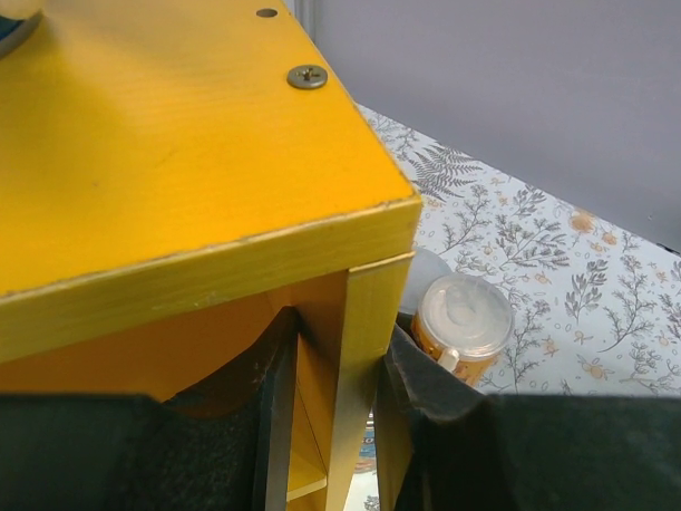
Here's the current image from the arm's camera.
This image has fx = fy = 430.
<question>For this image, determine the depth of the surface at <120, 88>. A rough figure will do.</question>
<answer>around 8 cm</answer>
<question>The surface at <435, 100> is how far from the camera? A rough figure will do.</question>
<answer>around 69 cm</answer>
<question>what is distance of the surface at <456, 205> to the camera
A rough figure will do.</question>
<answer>around 57 cm</answer>
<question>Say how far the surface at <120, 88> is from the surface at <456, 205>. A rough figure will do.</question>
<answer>around 53 cm</answer>
